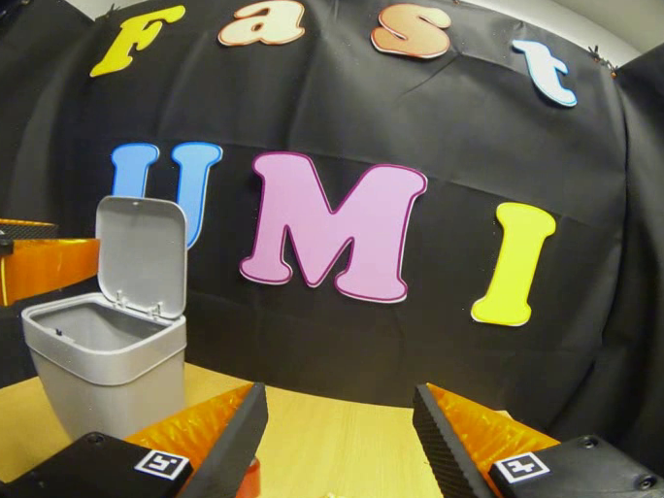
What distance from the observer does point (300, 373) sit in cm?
67.1

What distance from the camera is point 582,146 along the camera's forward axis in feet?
1.81

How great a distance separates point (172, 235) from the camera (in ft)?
1.32

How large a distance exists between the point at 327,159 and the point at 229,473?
1.965 feet

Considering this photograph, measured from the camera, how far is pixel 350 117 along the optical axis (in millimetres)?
593

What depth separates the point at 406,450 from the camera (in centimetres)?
49.2

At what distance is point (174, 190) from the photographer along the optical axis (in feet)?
2.06

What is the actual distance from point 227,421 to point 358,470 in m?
0.51

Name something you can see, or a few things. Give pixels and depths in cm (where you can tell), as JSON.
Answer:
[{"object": "bin", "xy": [107, 372], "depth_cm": 24.9}, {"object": "can", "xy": [248, 479]}]

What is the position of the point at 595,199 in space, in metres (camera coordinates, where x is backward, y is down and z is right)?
(-0.557, -0.156, 0.661)

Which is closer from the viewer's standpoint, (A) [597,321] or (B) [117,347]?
(B) [117,347]

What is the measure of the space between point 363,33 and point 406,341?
2.749 ft

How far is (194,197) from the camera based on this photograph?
62.5 centimetres

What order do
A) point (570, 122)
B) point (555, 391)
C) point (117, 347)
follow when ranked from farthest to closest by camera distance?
1. point (555, 391)
2. point (570, 122)
3. point (117, 347)

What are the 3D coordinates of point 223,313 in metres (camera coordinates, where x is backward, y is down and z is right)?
(-0.659, 0.162, -0.247)

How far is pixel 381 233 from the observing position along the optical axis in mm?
596

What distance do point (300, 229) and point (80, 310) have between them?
45.5 centimetres
